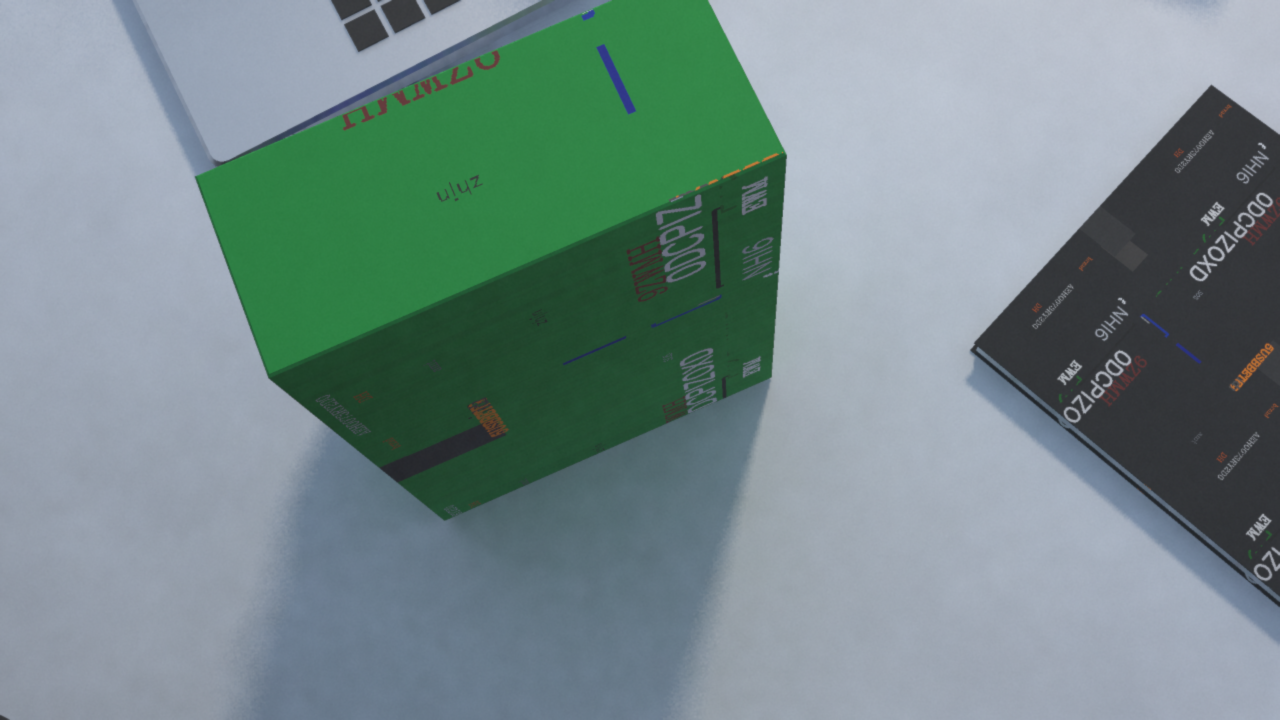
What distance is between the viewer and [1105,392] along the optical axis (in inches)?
23.05

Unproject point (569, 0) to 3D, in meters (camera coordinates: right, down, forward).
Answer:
(-0.033, -0.169, 0.662)

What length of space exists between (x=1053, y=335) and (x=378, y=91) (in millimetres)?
321

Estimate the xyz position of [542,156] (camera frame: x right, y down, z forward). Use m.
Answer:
(-0.027, -0.056, 0.390)

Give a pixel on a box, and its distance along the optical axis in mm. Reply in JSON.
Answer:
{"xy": [518, 251], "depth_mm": 383}

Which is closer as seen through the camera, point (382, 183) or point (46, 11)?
point (382, 183)

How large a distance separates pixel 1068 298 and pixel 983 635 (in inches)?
5.76

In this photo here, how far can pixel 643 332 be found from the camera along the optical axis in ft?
1.57

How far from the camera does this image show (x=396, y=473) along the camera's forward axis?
508mm

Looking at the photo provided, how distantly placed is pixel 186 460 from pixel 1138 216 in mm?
426

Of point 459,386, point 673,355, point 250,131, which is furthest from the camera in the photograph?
point 250,131

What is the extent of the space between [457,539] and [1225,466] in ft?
1.04

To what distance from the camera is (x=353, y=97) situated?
0.65m

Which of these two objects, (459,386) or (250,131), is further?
(250,131)

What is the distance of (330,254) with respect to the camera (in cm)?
38.7

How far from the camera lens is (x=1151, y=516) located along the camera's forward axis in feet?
1.91

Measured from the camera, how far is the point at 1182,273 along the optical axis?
59.7 centimetres

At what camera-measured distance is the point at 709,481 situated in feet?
1.97
